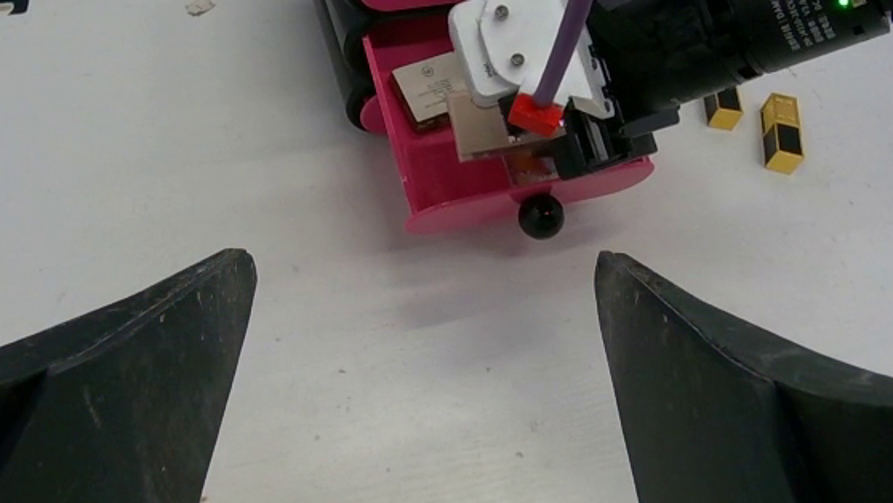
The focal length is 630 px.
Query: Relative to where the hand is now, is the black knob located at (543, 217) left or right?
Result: right
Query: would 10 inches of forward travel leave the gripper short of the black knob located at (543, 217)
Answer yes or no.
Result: No
